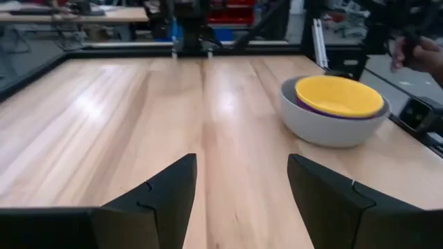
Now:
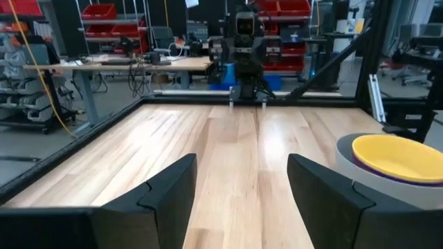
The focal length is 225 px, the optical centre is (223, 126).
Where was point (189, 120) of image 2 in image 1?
[126, 74]
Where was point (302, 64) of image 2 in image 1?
[252, 17]
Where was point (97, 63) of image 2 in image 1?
[4, 13]
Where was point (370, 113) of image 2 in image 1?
[314, 59]
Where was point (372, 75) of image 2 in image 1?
[316, 20]
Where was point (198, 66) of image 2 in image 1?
[140, 17]
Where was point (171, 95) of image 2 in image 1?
[103, 47]
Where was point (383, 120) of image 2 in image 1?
[325, 66]
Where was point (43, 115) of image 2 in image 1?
out of view
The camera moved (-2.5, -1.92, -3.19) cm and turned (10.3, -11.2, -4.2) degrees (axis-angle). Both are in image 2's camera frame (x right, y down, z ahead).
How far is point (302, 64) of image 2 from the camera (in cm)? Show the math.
Same point in image 1: (252, 17)
Lens distortion: small
Without the rotation = (252, 17) rotated by (-10.3, 11.2, 4.2) degrees = (301, 64)
Parallax in x = 301 - 302 = -1 px, too small to triangulate
Estimated depth ~ 431.9 cm
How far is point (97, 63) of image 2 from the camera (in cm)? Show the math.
Same point in image 1: (4, 13)
Lens distortion: small
Without the rotation = (4, 13) rotated by (-10.3, 11.2, 4.2) degrees = (93, 61)
Parallax in x = 93 - 97 = -4 px, too small to triangulate
Estimated depth ~ 235.6 cm
